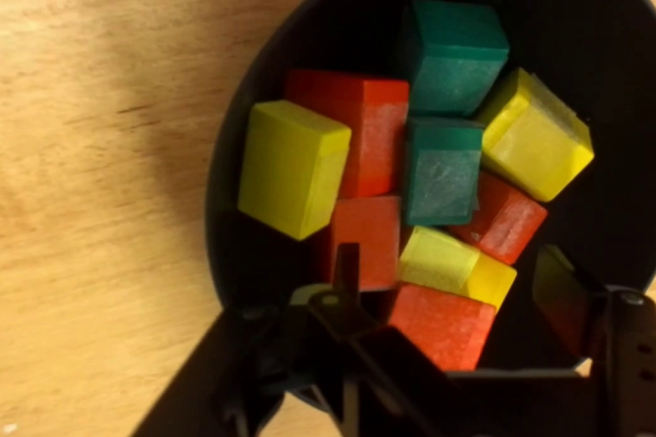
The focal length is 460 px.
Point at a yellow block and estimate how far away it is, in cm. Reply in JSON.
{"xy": [536, 139], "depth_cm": 17.6}
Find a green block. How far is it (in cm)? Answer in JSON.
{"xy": [459, 69], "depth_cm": 16.5}
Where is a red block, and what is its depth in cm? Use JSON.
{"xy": [443, 325], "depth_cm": 18.7}
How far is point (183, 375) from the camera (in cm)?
9.2
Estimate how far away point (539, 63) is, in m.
0.193
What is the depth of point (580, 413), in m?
0.085
